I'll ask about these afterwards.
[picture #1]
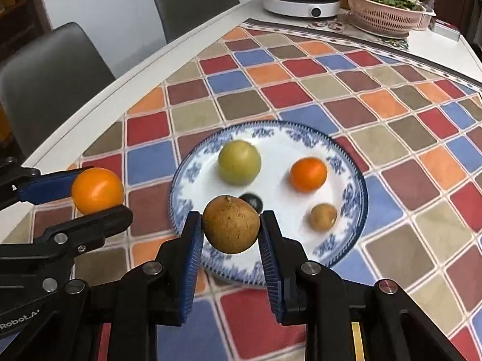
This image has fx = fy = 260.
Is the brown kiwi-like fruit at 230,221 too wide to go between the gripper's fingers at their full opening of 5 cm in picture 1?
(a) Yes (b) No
b
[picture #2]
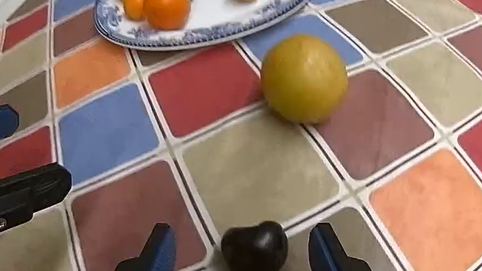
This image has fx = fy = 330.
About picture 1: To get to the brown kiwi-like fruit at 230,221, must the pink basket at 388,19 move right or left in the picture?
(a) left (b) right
a
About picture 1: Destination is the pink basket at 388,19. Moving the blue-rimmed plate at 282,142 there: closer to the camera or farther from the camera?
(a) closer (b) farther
b
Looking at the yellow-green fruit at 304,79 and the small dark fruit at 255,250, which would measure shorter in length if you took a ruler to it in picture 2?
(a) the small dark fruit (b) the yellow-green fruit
a
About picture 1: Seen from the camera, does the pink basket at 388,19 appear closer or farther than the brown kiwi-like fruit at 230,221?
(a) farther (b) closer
a
